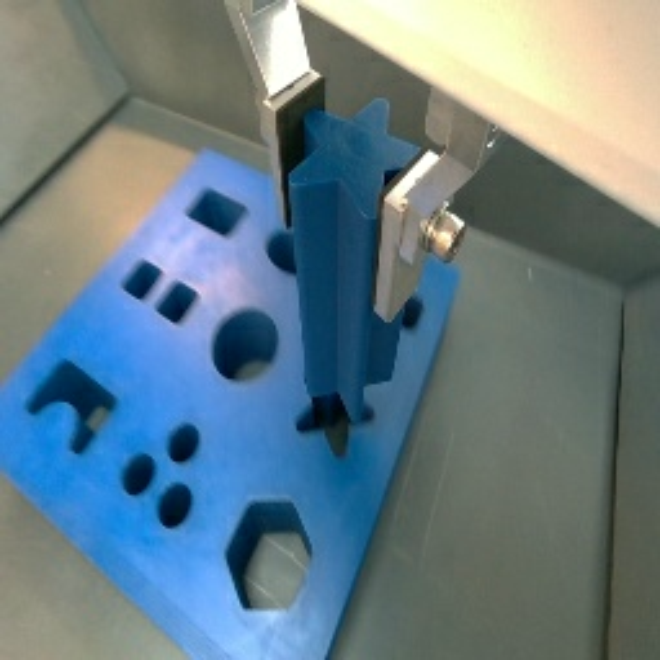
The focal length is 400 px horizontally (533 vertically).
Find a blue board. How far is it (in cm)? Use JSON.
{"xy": [153, 424], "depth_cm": 23.1}
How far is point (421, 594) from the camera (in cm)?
23.4
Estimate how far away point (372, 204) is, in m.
0.115
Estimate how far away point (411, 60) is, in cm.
8.7
